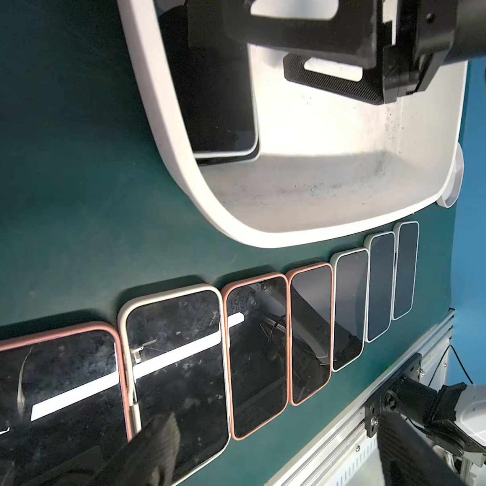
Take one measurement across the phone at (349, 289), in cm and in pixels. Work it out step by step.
Physical size ≈ 15.3 cm
Edge pixels: (349, 250), (349, 362)
Size in pixels = 362 - 250 = 112 px
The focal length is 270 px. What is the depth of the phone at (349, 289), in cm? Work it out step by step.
Distance from the camera = focal length × physical size / size in pixels = 270 × 15.3 / 112 = 36.9 cm
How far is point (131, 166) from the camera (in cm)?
17.6
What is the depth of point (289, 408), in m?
0.321
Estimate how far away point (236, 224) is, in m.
0.145
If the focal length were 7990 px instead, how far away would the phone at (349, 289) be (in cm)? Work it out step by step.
Distance from the camera = focal length × physical size / size in pixels = 7990 × 15.3 / 112 = 1091.5 cm
